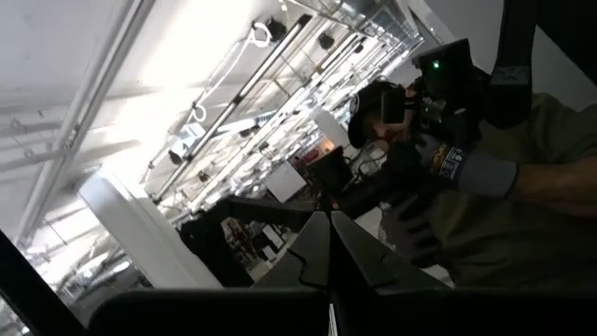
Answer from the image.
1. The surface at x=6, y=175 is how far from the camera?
Approximately 2.75 metres.
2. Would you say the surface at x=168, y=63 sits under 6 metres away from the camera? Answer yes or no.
Yes.
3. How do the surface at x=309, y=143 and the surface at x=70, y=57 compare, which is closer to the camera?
The surface at x=70, y=57.
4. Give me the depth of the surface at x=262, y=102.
Approximately 5.13 metres.
